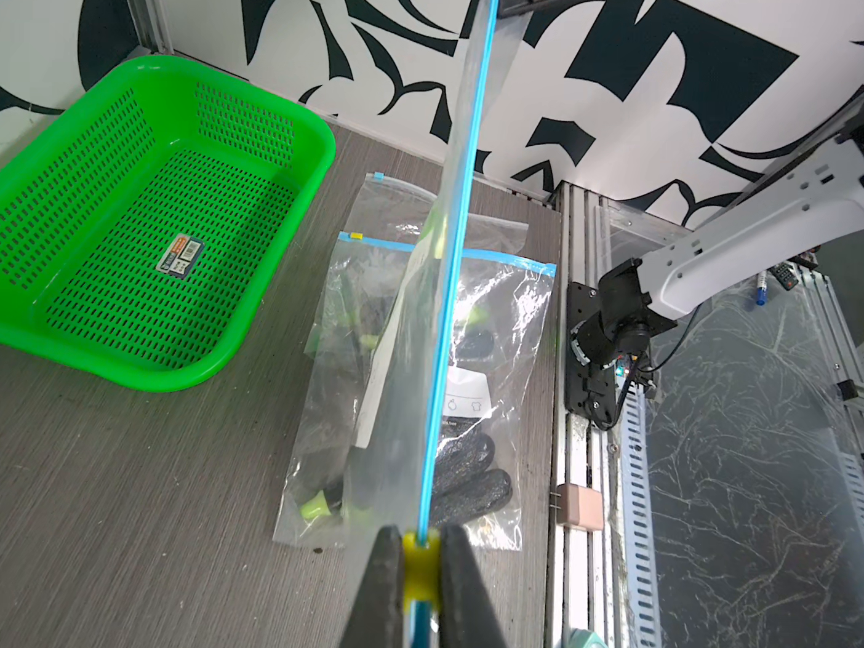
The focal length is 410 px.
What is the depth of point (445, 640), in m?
0.07
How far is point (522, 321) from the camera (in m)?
0.48
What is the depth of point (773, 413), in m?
0.62
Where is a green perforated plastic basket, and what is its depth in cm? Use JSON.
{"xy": [56, 267], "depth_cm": 43.4}
